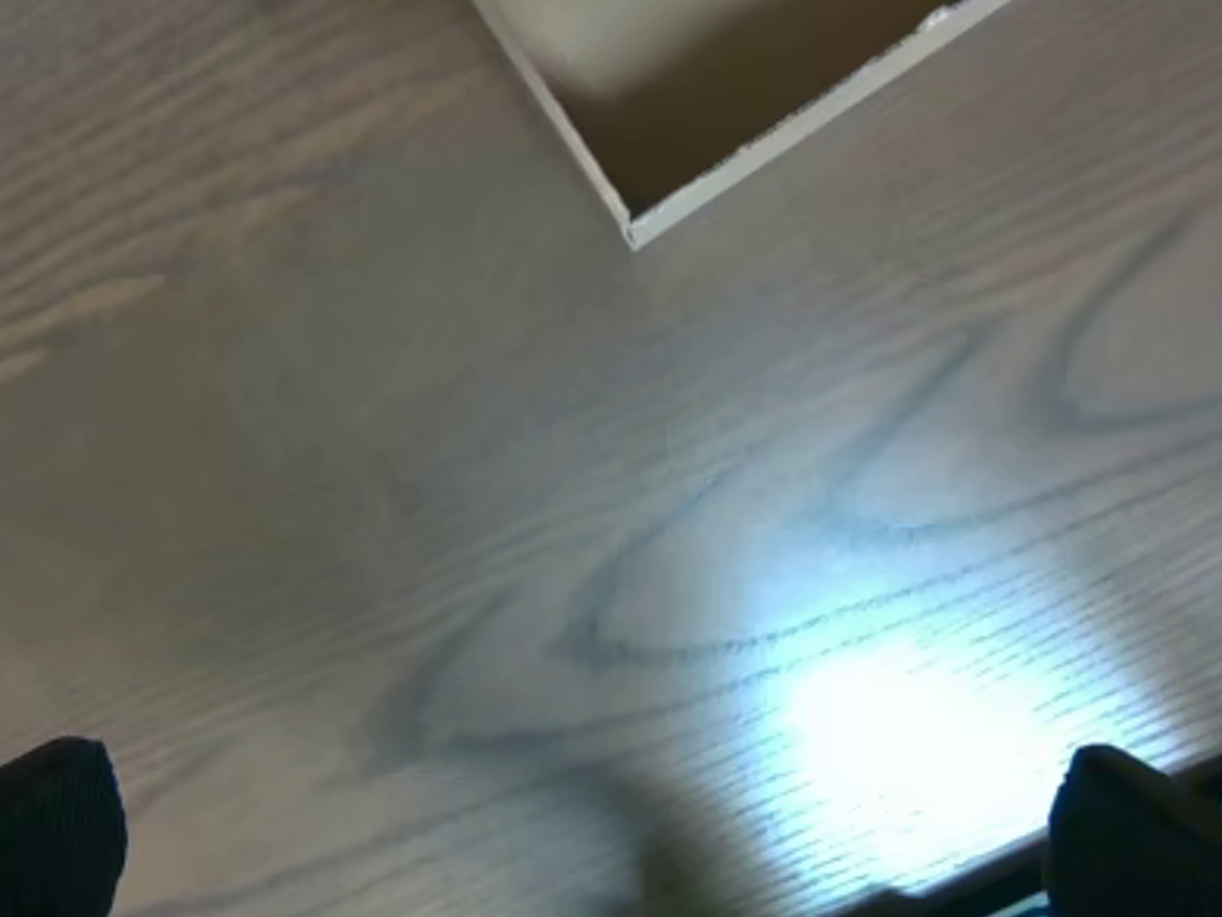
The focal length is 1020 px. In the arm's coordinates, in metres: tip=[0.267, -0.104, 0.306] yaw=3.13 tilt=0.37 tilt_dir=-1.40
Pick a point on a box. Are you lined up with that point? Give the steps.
Box: pixel (702, 1)
Going straight down, the gripper lands at: (629, 451)
Gap right in the image ≈ 0.027 m
Gap up in the image ≈ 0.174 m
Image right, in the arm's axes = (cos(yaw), sin(yaw)) = (cos(3.13), sin(3.13)) = (-1.000, 0.012)
Image up, in the arm's axes = (-sin(yaw), cos(yaw)) = (-0.012, -1.000)
Move = gap right · image right + gap up · image up = 0.027 · (-1.000, 0.012) + 0.174 · (-0.012, -1.000) = (-0.029, -0.174) m
Goal = tip + move = (0.267, -0.104) + (-0.029, -0.174) = (0.238, -0.278) m
Length of the move = √((-0.029)² + (-0.174)²) = 0.176 m
Lined up (within 0.02 m)? 0.176 ≥ 0.02, so no
